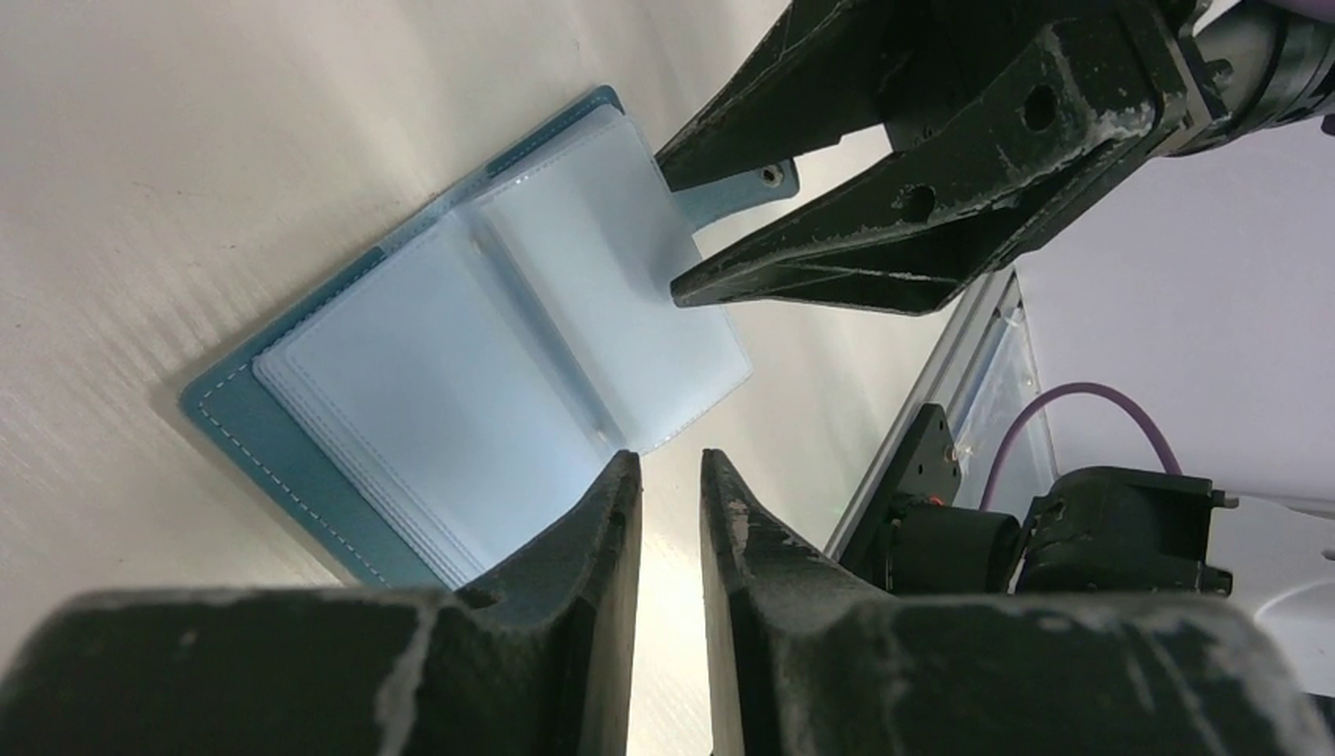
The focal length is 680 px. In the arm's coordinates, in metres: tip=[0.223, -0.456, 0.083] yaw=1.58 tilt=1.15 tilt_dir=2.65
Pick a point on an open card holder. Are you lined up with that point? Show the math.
Open card holder: pixel (473, 364)
Going straight down, the gripper lands at: (509, 454)
Error right in the picture ~ -0.012 m
Error up in the picture ~ 0.025 m
Picture right, in the arm's axes = (cos(yaw), sin(yaw)) = (cos(1.58), sin(1.58)) = (-0.009, 1.000)
Picture up, in the arm's axes = (-sin(yaw), cos(yaw)) = (-1.000, -0.009)
Move = error right * picture right + error up * picture up = -0.012 * (-0.009, 1.000) + 0.025 * (-1.000, -0.009) = (-0.025, -0.012) m
New position = tip + move = (0.223, -0.456) + (-0.025, -0.012) = (0.198, -0.468) m
Distance to move = sqrt((-0.025)**2 + (-0.012)**2) = 0.028 m
Lined up (within 0.02 m)? 0.028 >= 0.02, so no
